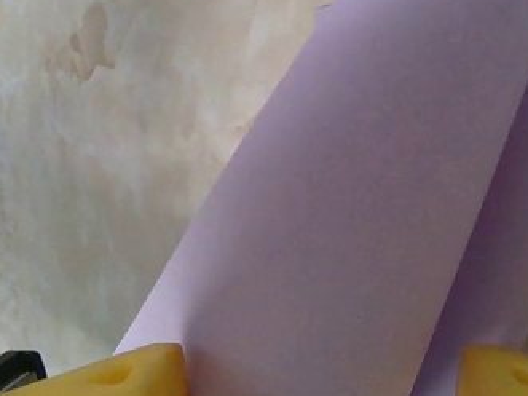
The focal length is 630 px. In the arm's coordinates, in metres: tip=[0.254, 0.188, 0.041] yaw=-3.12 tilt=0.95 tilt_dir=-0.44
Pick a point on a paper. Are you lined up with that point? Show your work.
Paper: at (307, 283)
Going straight down, the gripper lands at: (323, 376)
Offset right in the image ≈ 0.003 m
Offset up in the image ≈ 0.016 m
Image right, in the arm's axes = (cos(yaw), sin(yaw)) = (cos(-3.12), sin(-3.12)) = (-1.000, -0.022)
Image up, in the arm's axes = (-sin(yaw), cos(yaw)) = (0.022, -1.000)
Move = offset right * image right + offset up * image up = 0.003 * (-1.000, -0.022) + 0.016 * (0.022, -1.000) = (-0.003, -0.016) m
Goal = tip + move = (0.254, 0.188) + (-0.003, -0.016) = (0.251, 0.172) m
Length of the move = sqrt((-0.003)^2 + (-0.016)^2) = 0.016 m
Lined up (within 0.02 m)? 0.016 < 0.02, so yes
